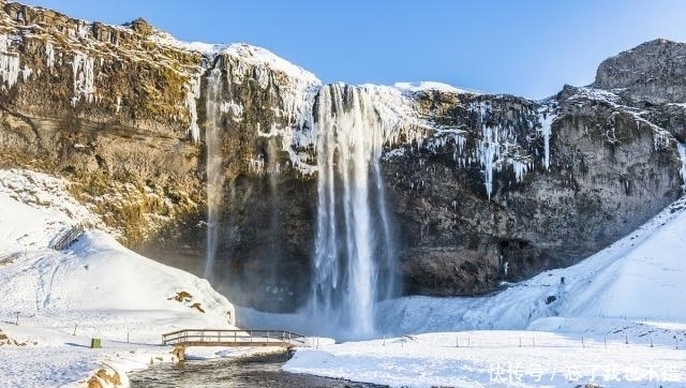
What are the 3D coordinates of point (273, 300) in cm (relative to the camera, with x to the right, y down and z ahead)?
(-715, 1104, 5953)

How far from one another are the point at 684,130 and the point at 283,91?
3952 centimetres

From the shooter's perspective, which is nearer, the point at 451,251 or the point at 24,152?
the point at 24,152

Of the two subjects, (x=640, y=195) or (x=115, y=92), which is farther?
(x=640, y=195)

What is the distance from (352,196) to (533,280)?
61.5ft

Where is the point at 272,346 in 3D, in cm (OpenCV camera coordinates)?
(-406, 883, 3325)

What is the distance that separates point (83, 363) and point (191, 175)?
32868mm

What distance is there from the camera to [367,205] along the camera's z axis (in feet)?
180

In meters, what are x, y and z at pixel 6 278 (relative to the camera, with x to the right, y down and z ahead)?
(-21.58, 5.40, 36.94)

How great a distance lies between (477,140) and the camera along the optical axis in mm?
56688

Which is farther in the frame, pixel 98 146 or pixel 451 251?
pixel 451 251

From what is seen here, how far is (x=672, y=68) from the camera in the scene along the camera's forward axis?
2515 inches

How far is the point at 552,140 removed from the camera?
5697 cm

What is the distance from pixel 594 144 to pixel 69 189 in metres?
48.4

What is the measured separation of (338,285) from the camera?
5416cm

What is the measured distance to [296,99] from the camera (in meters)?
52.6

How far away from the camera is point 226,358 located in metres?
29.5

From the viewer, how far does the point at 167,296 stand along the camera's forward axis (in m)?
38.4

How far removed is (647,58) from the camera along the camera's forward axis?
67125 mm

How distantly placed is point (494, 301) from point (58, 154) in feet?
132

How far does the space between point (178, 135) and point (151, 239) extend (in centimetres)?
932
